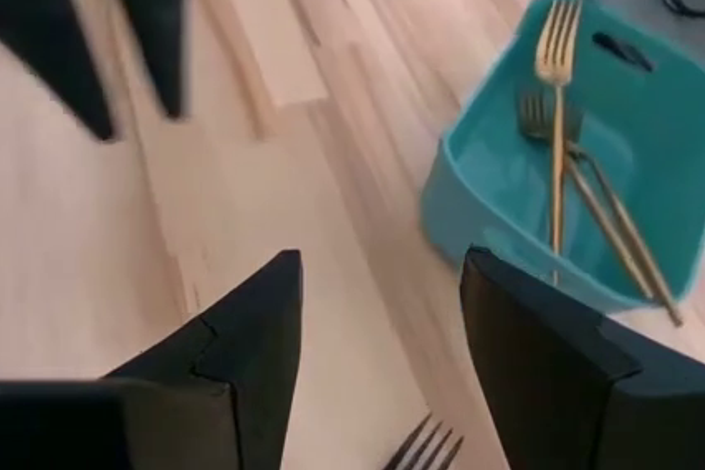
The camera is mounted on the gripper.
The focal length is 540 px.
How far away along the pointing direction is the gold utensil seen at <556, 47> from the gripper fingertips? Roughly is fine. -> Approximately 29 centimeters.
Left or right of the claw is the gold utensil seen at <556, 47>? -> For the gold utensil seen at <556, 47>, it's right.
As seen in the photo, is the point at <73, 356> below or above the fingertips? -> The point at <73, 356> appears below the fingertips in the photo.
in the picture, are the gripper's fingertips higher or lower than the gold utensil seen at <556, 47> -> In the picture, the gripper's fingertips appear lower than the gold utensil seen at <556, 47>.
